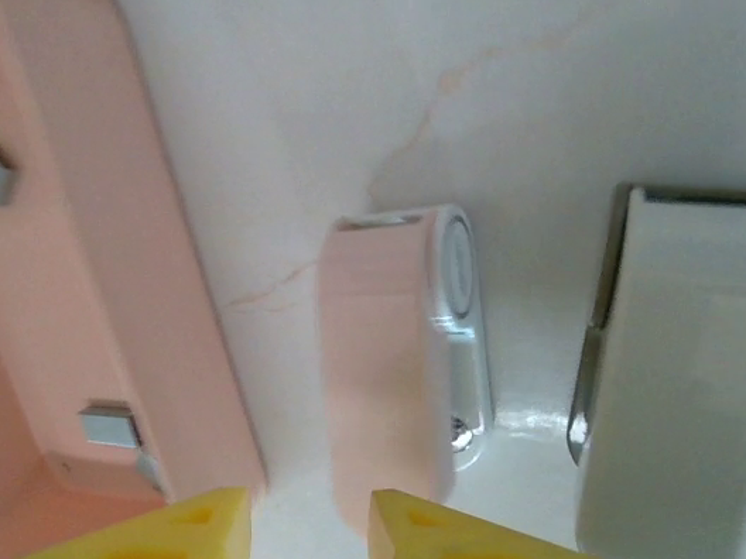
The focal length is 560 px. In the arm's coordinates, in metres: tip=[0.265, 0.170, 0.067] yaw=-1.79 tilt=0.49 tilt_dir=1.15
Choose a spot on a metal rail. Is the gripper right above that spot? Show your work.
Metal rail: at (680, 400)
Where the gripper would land: (355, 454)
Gap right in the image: about 0.050 m
Gap up in the image: about 0.025 m
Image right, in the arm's axes = (cos(yaw), sin(yaw)) = (cos(-1.79), sin(-1.79)) = (-0.217, -0.976)
Image up, in the arm's axes = (-sin(yaw), cos(yaw)) = (0.976, -0.217)
Move = gap right * image right + gap up * image up = 0.050 * (-0.217, -0.976) + 0.025 * (0.976, -0.217) = (0.014, -0.054) m
Target = tip + move = (0.265, 0.170) + (0.014, -0.054) = (0.279, 0.116) m
Length of the move = sqrt(0.014^2 + (-0.054)^2) = 0.056 m
Lined up (within 0.02 m)? 0.056 >= 0.02, so no
